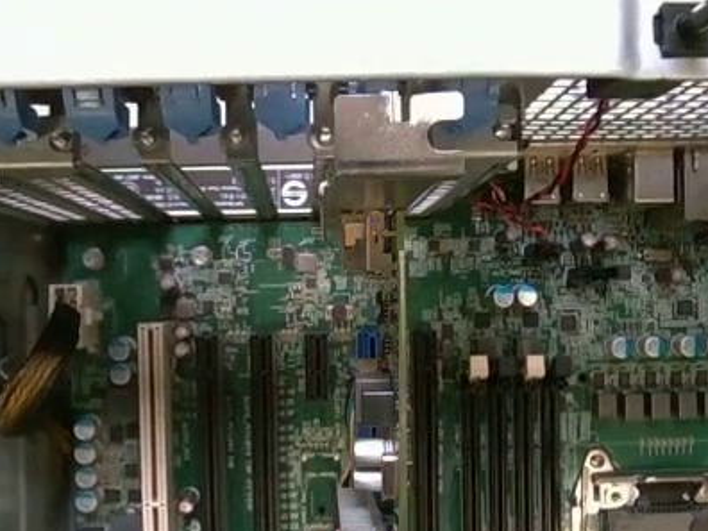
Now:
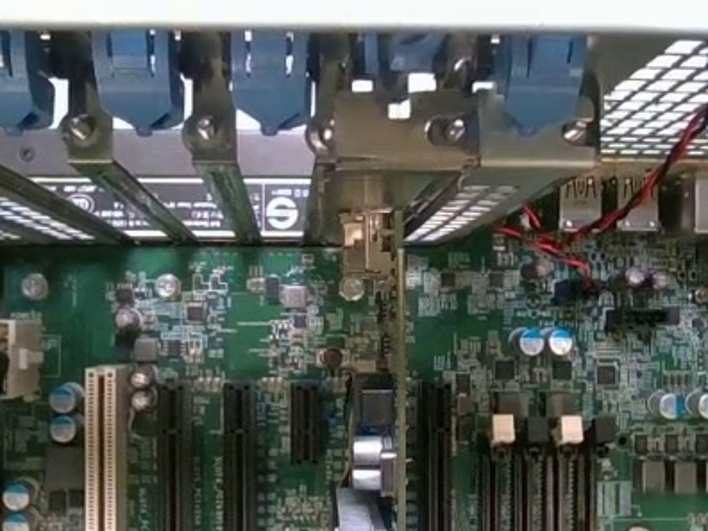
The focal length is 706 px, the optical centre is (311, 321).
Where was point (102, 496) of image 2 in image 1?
[154, 427]
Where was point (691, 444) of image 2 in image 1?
[641, 380]
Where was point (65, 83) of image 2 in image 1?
[135, 105]
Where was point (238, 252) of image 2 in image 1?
[259, 227]
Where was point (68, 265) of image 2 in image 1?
[120, 240]
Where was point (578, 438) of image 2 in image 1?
[541, 374]
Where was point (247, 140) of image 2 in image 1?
[265, 141]
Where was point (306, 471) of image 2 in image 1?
[319, 405]
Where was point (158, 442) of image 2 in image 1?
[197, 384]
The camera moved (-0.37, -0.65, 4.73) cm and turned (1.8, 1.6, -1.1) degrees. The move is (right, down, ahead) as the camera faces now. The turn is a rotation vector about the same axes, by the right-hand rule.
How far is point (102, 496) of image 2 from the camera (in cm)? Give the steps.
Match in image 1: (154, 427)
Lens distortion: small
Corrected for the turn = (154, 427) rotated by (-1.8, -1.6, 1.1) degrees = (130, 447)
Shift in y = 447 - 496 = -49 px
Pixels from centre = 447 - 321 = 126 px
Depth = (focal length * move down - pixels from centre * move ahead) / shift = (706 * (-0.65) - 126 * 4.73) / (-49) = (-458.9 - 595.98) / (-49) = -1054.88 / (-49) = 21.5 cm
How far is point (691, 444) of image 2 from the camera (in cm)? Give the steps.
Match in image 1: (641, 380)
Lens distortion: small
Corrected for the turn = (641, 380) rotated by (-1.8, -1.6, 1.1) degrees = (617, 408)
Shift in x = 617 - 691 = -74 px
Pixels from centre = 617 - 311 = 306 px
Depth = (focal length * move right - pixels from centre * move ahead) / shift = (706 * (-0.37) - 306 * 4.73) / (-74) = (-261.22 - 1447.38) / (-74) = -1708.6 / (-74) = 23.1 cm
